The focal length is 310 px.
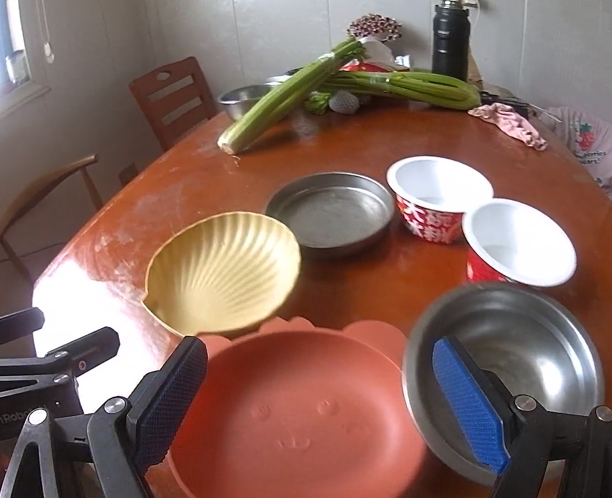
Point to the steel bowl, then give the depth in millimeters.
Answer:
[523,352], 183 millimeters

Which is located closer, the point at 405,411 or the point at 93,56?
the point at 405,411

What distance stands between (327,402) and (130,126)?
4.752 ft

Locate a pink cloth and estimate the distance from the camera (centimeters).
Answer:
(510, 121), 50.2 centimeters

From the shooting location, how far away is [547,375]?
0.533 ft

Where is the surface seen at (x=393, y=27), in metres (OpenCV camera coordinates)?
(0.289, -0.769, 0.840)

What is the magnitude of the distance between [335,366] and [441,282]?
128 mm

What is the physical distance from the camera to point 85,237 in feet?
1.25

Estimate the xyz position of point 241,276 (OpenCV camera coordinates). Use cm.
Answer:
(-5.8, 2.4, 27.7)

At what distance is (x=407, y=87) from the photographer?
57.9 cm

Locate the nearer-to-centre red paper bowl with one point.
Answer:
(438, 198)

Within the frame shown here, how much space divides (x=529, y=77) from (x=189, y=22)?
4.886 feet

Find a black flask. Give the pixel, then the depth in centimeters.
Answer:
[450,40], 58.2 centimeters

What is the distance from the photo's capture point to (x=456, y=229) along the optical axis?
0.28 meters

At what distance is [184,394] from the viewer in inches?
3.58

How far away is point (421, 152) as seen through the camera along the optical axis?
0.45m

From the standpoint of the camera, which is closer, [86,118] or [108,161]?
[86,118]

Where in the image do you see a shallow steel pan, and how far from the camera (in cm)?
[333,211], 35.0 cm

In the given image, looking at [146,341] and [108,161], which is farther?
[108,161]

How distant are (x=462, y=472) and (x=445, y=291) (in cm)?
16.6

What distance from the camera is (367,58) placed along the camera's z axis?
1.951 ft

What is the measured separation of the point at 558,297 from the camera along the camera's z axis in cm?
22.1
